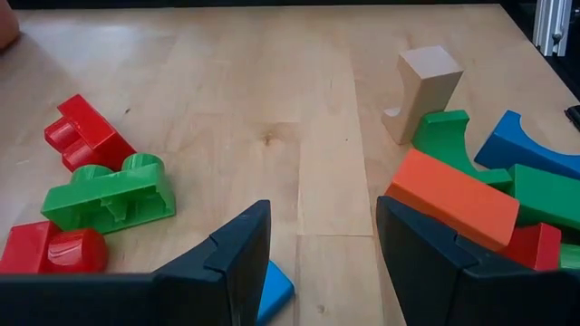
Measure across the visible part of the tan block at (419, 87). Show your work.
Actual span ≈ 6.9 cm
Opposite edges: (393, 139), (440, 46)
Span in the image = √((440 − 393)² + (139 − 46)²) = 104 px
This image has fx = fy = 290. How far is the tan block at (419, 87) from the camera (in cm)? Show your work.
Depth = focal length × actual span ÷ span in the image = 290 × 6.9 ÷ 104 = 19.2 cm
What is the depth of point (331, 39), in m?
0.312
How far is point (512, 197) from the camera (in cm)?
14.8
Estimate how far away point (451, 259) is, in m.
0.062
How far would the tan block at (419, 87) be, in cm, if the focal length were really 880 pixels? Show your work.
Depth = focal length × actual span ÷ span in the image = 880 × 6.9 ÷ 104 = 58.4 cm
